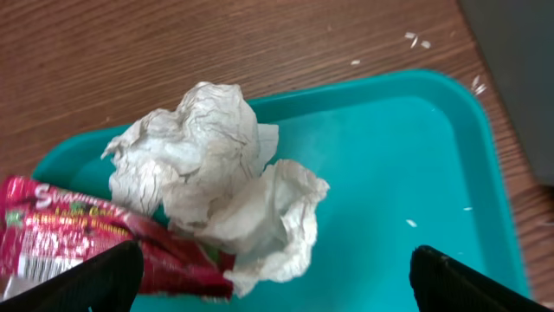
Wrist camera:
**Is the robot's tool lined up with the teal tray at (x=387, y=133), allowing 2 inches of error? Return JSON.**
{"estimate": false}

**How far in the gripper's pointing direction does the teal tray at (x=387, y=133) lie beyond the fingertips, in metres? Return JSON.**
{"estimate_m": 0.11}

